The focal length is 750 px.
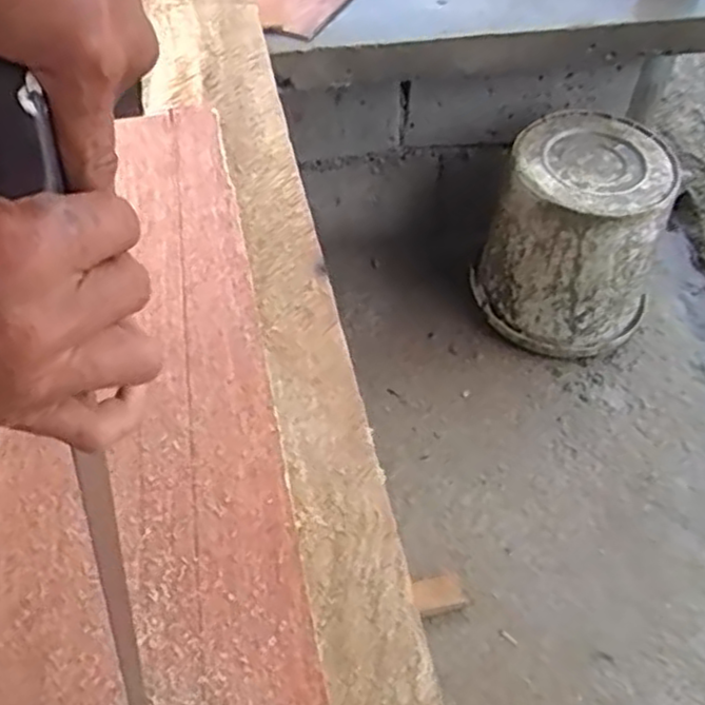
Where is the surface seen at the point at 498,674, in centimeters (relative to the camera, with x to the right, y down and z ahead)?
(18.2, 39.9, 94.4)

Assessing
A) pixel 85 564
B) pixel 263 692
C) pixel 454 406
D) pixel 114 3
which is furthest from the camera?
pixel 454 406

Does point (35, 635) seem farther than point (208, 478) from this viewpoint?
No

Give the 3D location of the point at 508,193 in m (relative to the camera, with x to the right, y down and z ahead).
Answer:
(0.244, -0.249, 1.157)

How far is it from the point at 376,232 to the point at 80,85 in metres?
1.176

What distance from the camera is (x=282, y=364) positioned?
0.591 meters

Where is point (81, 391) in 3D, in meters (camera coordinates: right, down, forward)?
(-0.094, 0.013, 0.262)

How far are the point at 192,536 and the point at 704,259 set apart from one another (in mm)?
1249

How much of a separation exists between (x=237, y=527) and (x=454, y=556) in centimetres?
60.3

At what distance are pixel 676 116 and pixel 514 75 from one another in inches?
20.89

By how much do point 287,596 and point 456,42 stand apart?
0.884 m

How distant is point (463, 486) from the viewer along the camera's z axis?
3.695ft

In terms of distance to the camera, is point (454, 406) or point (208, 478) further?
point (454, 406)

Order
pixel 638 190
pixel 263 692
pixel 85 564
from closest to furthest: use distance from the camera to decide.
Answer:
pixel 263 692 < pixel 85 564 < pixel 638 190

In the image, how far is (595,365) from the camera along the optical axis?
1.253 metres

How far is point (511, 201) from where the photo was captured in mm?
1156

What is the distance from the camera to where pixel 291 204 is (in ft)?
2.340

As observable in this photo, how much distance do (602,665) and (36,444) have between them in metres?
0.750

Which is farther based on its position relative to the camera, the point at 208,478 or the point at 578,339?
the point at 578,339

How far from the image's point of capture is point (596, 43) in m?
1.093

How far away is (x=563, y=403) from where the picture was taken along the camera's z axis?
1.202 m

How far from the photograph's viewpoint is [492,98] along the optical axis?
4.084 ft

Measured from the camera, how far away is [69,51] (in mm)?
242
